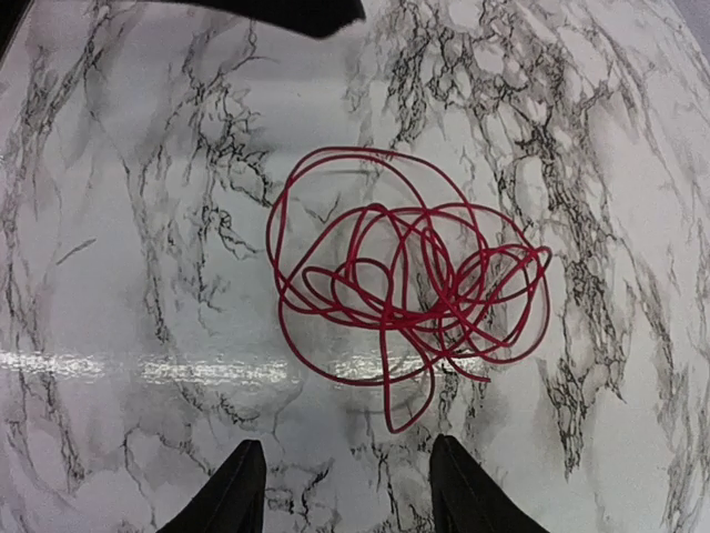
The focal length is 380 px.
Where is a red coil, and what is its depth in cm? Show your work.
Position in the image: (449, 332)
Opposite edges: (281, 193), (500, 363)
Span in the image = sqrt((500 - 281)**2 + (363 - 193)**2) = 277 px
Real span ~ 13.6 cm
Distance from the camera = focal length * real span / span in the image = 380 * 13.6 / 277 = 18.7 cm
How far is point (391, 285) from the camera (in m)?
0.177
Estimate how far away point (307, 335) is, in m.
0.170
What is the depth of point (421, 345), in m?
0.173
